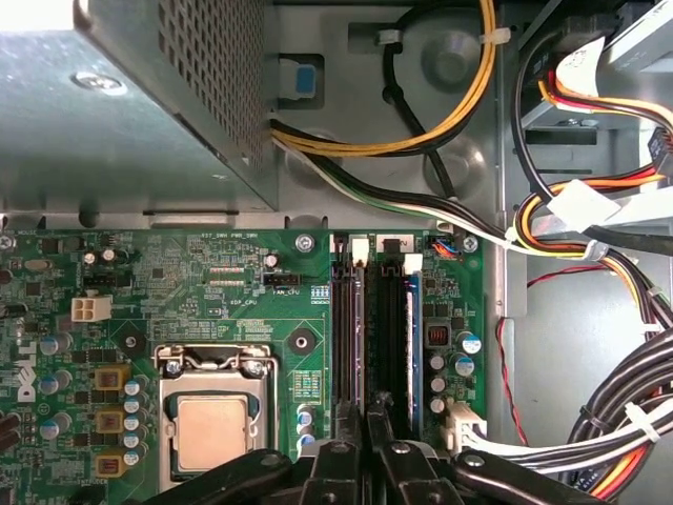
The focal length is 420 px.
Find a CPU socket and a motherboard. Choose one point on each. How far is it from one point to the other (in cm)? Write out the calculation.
CPU socket: pixel (218, 389), depth ≈ 17.7 cm
Motherboard: pixel (166, 352), depth ≈ 17.8 cm
Difference across the image ≈ 2.7 cm
Depth difference = 17.8 − 17.7 = 0.1 cm
Total distance = √(difference across the image² + depth difference²) = √(2.7² + 0.1²) = 2.7 cm
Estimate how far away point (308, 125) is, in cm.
19.4
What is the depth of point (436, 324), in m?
0.18
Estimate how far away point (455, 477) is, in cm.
9.4
